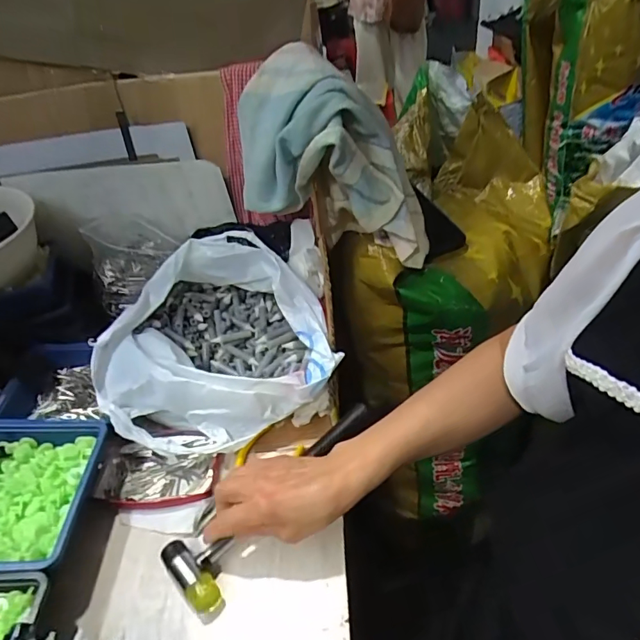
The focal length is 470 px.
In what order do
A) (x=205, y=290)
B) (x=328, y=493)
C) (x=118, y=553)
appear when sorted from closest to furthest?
(x=328, y=493) → (x=118, y=553) → (x=205, y=290)

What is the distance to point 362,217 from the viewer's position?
0.500m

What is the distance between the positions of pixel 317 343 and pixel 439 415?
160mm

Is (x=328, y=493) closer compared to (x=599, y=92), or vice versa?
(x=328, y=493)

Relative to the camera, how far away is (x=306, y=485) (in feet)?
1.253

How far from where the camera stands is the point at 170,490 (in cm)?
47.5

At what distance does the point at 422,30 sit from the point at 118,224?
6.058ft

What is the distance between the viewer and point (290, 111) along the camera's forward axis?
1.506 ft

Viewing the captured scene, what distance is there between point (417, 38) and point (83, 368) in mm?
1951

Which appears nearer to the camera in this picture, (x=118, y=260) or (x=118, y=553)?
(x=118, y=553)

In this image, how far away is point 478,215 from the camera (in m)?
0.669

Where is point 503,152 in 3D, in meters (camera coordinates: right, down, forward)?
(0.252, -0.231, 0.651)

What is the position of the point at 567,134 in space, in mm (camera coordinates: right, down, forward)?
(758, -567, 1453)

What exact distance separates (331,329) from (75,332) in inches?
13.01

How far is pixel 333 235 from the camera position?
0.586m

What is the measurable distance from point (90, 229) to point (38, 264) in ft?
0.251

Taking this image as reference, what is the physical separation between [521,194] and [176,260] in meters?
0.488

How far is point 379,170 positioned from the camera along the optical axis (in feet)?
1.564

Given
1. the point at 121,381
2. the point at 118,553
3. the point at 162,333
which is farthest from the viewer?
the point at 162,333

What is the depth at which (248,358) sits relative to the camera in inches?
22.19

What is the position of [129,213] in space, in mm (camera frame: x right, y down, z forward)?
(-252, -140, 627)

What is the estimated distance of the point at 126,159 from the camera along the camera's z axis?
1.968 ft
